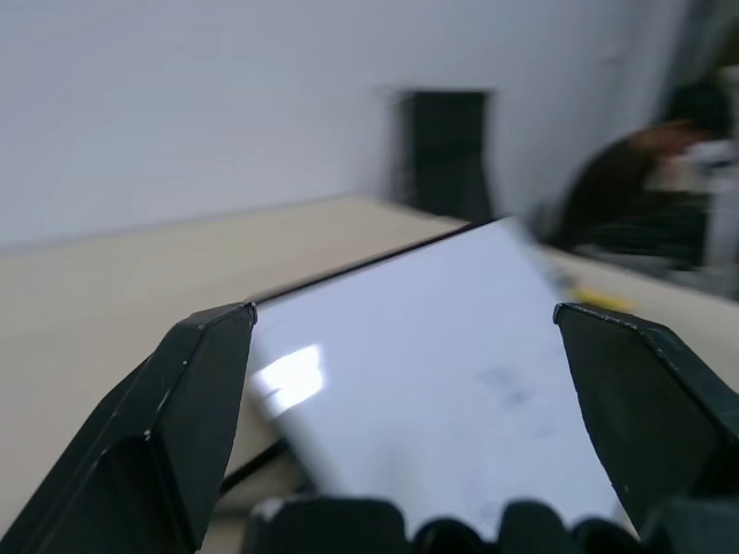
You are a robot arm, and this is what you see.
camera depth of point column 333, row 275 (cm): 24.7
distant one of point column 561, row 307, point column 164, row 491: point column 561, row 307
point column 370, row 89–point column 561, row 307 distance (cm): 86.0
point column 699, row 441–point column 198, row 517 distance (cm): 7.3
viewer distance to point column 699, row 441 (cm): 6.2
